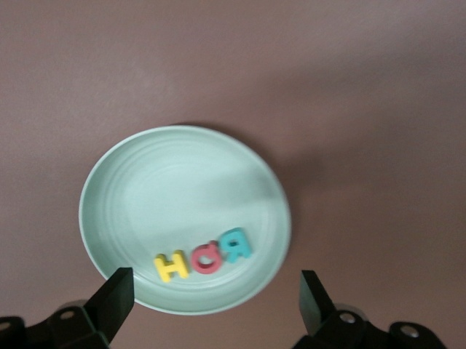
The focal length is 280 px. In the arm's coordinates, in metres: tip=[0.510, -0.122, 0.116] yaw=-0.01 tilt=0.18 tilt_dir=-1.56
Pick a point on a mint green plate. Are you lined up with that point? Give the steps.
Mint green plate: at (172, 187)
Where the gripper would land: (224, 206)
Offset right in the picture ≈ -0.051 m
Offset up in the picture ≈ 0.020 m
Picture right, in the arm's axes = (cos(yaw), sin(yaw)) = (cos(-0.01), sin(-0.01)) = (1.000, -0.010)
Picture up, in the arm's axes = (-sin(yaw), cos(yaw)) = (0.010, 1.000)
Move = offset right × picture right + offset up × picture up = -0.051 × (1.000, -0.010) + 0.020 × (0.010, 1.000) = (-0.051, 0.021) m
Target = tip + move = (0.510, -0.122) + (-0.051, 0.021) = (0.459, -0.101) m
Distance to move = √((-0.051)² + 0.021²) = 0.055 m
Lined up (within 0.02 m)? 0.055 ≥ 0.02, so no
